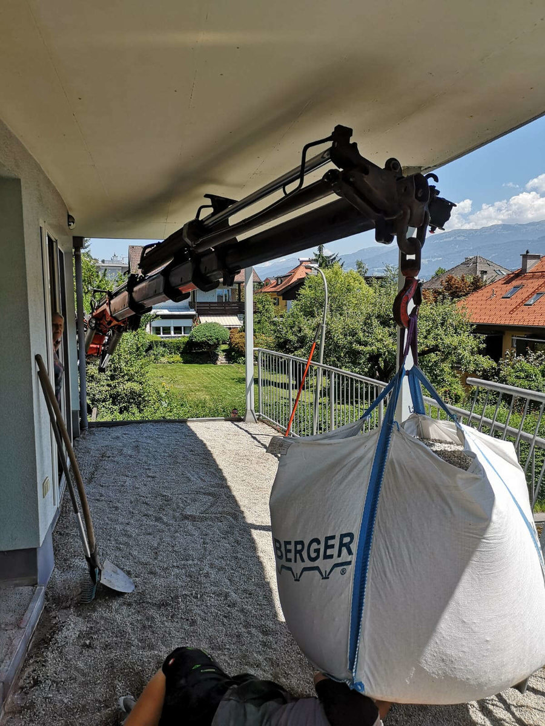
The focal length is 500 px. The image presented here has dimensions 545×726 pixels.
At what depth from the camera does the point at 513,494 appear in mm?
1349

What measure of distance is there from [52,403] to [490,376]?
2214cm

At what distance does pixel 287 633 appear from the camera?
2.25m

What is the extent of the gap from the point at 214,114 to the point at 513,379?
20.5 metres

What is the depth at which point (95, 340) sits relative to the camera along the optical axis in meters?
6.29

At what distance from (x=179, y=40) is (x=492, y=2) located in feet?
2.89

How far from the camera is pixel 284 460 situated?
1.49 meters

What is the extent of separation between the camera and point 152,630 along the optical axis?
2.25 m

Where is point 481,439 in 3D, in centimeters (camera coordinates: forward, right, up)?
(152, 64, -23)

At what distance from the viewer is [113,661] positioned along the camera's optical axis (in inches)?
80.4

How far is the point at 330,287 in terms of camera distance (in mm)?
26609

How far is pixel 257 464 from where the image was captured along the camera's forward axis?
4828 millimetres

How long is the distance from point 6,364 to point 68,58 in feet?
4.88

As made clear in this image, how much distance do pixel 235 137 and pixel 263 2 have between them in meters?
1.20

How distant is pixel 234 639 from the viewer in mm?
2213

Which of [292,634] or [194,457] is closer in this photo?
[292,634]

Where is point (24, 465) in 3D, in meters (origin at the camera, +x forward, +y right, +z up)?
(2.55, -1.27, -0.52)

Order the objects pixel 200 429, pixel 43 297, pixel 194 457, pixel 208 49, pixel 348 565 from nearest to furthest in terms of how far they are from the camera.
1. pixel 348 565
2. pixel 208 49
3. pixel 43 297
4. pixel 194 457
5. pixel 200 429

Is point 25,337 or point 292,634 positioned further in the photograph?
point 25,337

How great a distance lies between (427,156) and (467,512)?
7.15ft

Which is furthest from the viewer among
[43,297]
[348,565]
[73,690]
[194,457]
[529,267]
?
[529,267]

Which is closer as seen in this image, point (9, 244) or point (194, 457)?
point (9, 244)

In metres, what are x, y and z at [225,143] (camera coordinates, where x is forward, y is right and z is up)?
(2.55, -0.24, 1.13)
